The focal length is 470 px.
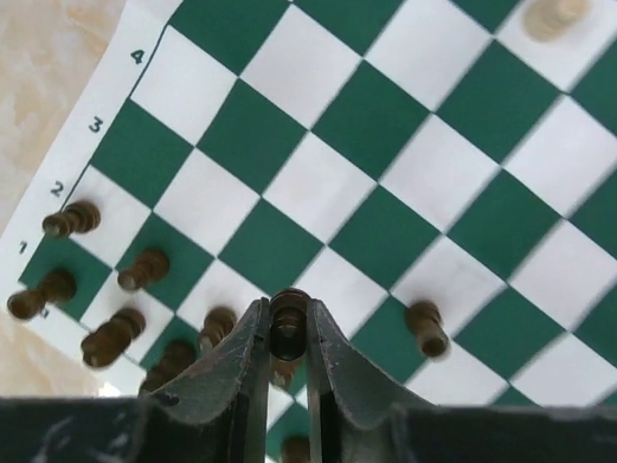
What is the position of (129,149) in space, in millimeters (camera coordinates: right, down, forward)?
(-82, -37, 212)

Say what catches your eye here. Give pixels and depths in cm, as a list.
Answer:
- board (397, 113): 19.8 cm

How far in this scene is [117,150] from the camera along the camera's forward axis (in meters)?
0.213

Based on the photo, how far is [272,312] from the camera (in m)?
0.150

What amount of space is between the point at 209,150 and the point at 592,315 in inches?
7.44

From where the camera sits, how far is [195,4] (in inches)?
7.69

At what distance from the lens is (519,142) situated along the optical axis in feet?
0.645

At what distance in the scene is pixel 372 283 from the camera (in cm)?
21.6

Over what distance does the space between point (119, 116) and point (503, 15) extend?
16.8cm

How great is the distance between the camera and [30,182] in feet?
0.725

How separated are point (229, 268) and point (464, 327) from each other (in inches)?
4.50

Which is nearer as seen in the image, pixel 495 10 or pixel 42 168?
pixel 495 10

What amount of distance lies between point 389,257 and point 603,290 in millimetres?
97

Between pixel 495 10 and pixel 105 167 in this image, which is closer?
pixel 495 10

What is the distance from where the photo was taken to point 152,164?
0.212 meters

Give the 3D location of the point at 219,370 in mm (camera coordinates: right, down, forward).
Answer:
(-17, 26, 87)

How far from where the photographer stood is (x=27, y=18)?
20.5cm
